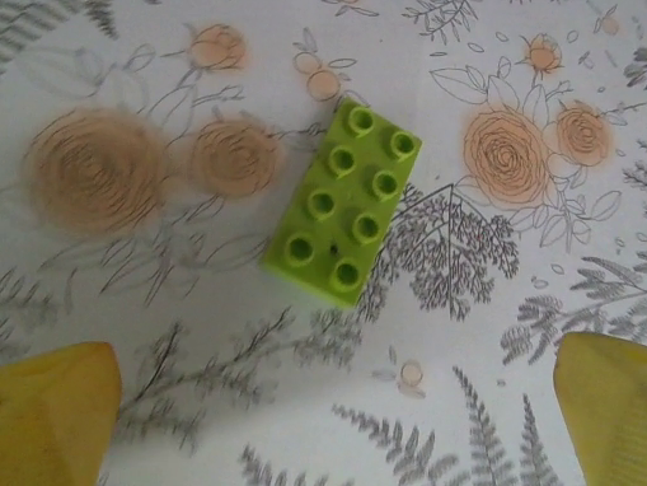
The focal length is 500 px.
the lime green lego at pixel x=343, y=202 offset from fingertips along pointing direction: 6.9cm
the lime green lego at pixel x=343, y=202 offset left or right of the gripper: 0.3cm to the right
